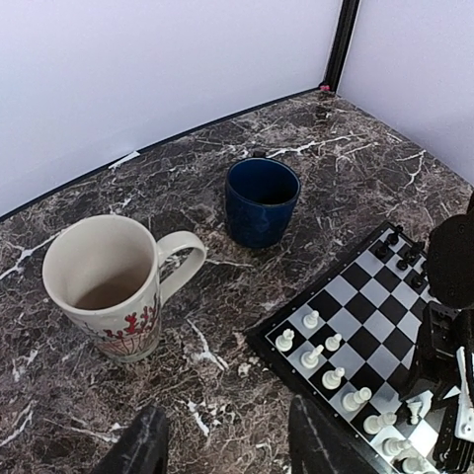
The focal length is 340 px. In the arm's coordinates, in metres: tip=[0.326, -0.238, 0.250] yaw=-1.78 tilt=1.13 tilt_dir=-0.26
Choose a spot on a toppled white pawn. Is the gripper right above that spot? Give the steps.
Toppled white pawn: pixel (353, 400)
Going straight down, the gripper lands at: (205, 461)
Error right in the picture ~ 0.138 m
Error up in the picture ~ 0.048 m
Picture right, in the arm's axes = (cos(yaw), sin(yaw)) = (cos(-1.78), sin(-1.78)) = (-0.208, -0.978)
Picture up, in the arm's axes = (-sin(yaw), cos(yaw)) = (0.978, -0.208)
Move = error right * picture right + error up * picture up = 0.138 * (-0.208, -0.978) + 0.048 * (0.978, -0.208) = (0.018, -0.145) m
Target = tip + move = (0.326, -0.238) + (0.018, -0.145) = (0.344, -0.383) m
Length of the move = sqrt(0.018**2 + (-0.145)**2) = 0.146 m
Lined up (within 0.02 m)? 0.146 >= 0.02, so no
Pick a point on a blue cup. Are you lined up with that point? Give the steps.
Blue cup: pixel (263, 188)
Going straight down, the gripper lands at: (205, 461)
Error right in the picture ~ 0.069 m
Error up in the picture ~ 0.323 m
Picture right, in the arm's axes = (cos(yaw), sin(yaw)) = (cos(-1.78), sin(-1.78)) = (-0.208, -0.978)
Picture up, in the arm's axes = (-sin(yaw), cos(yaw)) = (0.978, -0.208)
Move = error right * picture right + error up * picture up = 0.069 * (-0.208, -0.978) + 0.323 * (0.978, -0.208) = (0.302, -0.135) m
Target = tip + move = (0.326, -0.238) + (0.302, -0.135) = (0.628, -0.373) m
Length of the move = sqrt(0.302**2 + (-0.135)**2) = 0.331 m
Lined up (within 0.02 m)? 0.331 >= 0.02, so no
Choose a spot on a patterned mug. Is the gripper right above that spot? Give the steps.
Patterned mug: pixel (103, 264)
Going straight down, the gripper lands at: (205, 461)
Error right in the picture ~ -0.102 m
Error up in the picture ~ 0.163 m
Picture right, in the arm's axes = (cos(yaw), sin(yaw)) = (cos(-1.78), sin(-1.78)) = (-0.208, -0.978)
Picture up, in the arm's axes = (-sin(yaw), cos(yaw)) = (0.978, -0.208)
Move = error right * picture right + error up * picture up = -0.102 * (-0.208, -0.978) + 0.163 * (0.978, -0.208) = (0.181, 0.066) m
Target = tip + move = (0.326, -0.238) + (0.181, 0.066) = (0.507, -0.172) m
Length of the move = sqrt(0.181**2 + 0.066**2) = 0.193 m
Lined up (within 0.02 m)? 0.193 >= 0.02, so no
